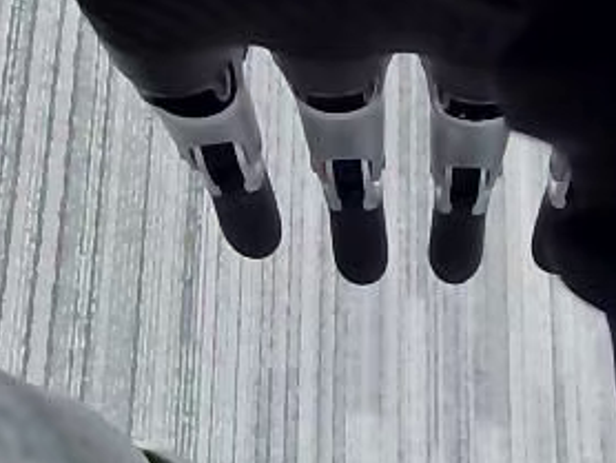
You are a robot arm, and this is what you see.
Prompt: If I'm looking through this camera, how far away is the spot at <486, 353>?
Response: 48.5 cm

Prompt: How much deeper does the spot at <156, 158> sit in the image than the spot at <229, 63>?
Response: 36.1 cm

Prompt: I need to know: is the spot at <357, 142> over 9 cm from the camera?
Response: yep

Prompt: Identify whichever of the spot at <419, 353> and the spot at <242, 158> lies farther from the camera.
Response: the spot at <419, 353>

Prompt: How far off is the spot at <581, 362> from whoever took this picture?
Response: 50.3 cm

